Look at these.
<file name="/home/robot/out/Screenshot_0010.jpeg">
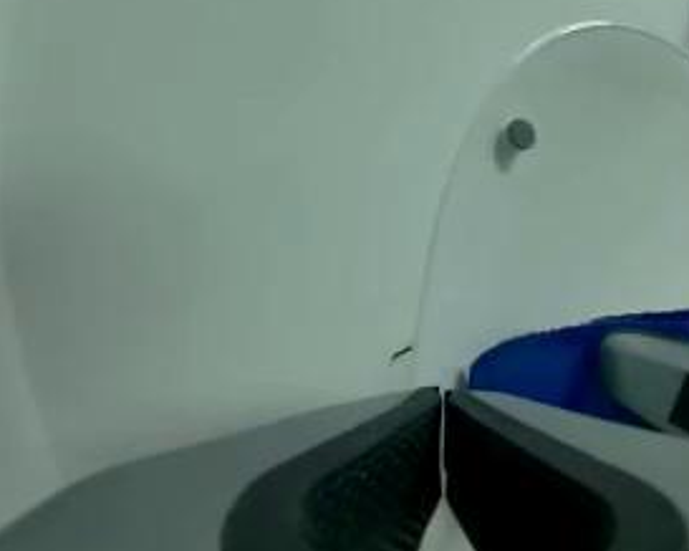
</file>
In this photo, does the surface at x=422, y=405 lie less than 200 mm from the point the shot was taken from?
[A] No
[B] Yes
B

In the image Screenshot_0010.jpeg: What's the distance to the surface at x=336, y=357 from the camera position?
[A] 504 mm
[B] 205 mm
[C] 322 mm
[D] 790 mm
A

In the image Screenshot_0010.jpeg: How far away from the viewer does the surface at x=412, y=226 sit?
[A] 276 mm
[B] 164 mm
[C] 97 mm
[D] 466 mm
D

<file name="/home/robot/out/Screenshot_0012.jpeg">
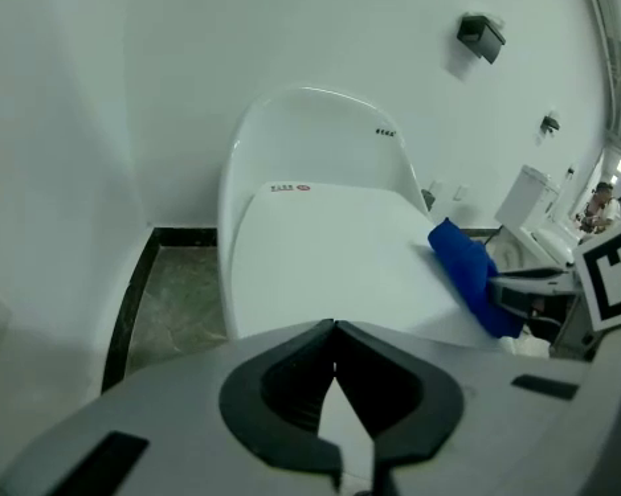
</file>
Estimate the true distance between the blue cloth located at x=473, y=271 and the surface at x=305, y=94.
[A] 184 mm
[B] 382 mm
B

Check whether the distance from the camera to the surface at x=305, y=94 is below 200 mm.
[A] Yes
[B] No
B

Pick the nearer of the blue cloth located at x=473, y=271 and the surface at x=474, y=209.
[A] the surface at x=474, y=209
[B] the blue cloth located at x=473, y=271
B

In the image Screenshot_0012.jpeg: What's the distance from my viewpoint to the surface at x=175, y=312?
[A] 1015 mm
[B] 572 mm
B

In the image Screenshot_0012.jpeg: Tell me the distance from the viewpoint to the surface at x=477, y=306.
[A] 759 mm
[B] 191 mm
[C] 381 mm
B

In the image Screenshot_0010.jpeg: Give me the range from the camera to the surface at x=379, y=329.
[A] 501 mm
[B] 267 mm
A

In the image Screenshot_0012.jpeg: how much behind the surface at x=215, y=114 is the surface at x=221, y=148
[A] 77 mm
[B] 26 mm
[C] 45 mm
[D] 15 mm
A

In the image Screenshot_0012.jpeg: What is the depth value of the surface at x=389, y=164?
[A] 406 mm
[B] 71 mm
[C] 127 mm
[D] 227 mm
A

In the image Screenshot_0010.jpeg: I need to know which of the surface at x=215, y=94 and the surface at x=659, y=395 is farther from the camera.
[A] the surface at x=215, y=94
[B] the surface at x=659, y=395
A

